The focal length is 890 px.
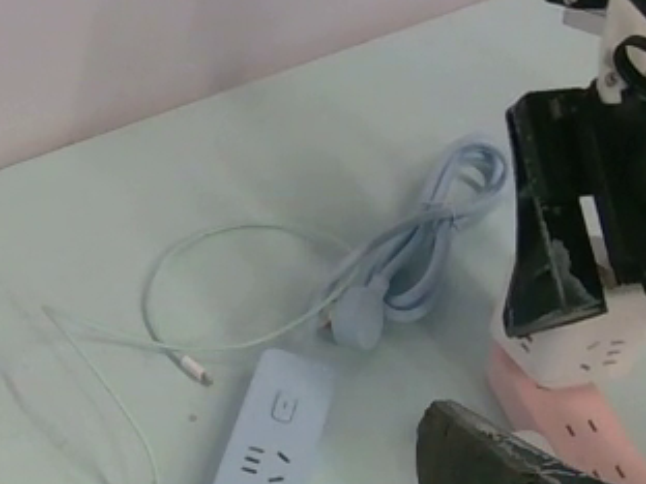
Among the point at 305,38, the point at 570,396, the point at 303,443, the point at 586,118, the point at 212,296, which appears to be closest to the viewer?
the point at 586,118

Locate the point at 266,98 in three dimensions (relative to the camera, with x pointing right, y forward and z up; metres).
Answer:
(-0.046, 0.701, 0.110)

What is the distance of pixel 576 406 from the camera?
1.634ft

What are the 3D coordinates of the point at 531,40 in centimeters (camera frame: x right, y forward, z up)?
(16.7, 79.7, 16.6)

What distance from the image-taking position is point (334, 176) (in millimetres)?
647

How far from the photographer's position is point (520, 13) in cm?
82.3

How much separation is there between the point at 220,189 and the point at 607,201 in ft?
0.947

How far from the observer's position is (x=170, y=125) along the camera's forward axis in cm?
66.7

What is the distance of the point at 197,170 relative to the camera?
2.081ft

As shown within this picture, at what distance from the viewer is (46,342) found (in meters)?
0.513

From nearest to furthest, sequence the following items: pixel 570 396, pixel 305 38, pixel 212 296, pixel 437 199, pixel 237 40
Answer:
1. pixel 570 396
2. pixel 212 296
3. pixel 437 199
4. pixel 237 40
5. pixel 305 38

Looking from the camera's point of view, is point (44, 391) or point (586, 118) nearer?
point (586, 118)

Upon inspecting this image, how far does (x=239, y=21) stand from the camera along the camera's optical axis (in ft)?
2.220

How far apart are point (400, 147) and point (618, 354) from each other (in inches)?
10.16

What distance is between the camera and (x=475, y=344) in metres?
0.559

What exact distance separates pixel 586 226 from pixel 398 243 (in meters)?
0.161

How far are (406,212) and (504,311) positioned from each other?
0.535 feet

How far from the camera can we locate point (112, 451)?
1.539 ft

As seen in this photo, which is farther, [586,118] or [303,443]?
[303,443]

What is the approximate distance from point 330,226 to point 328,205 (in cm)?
1.9

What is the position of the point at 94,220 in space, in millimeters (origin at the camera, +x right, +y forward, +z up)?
(-155, 589, 15)

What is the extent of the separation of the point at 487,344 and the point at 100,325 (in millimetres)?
235
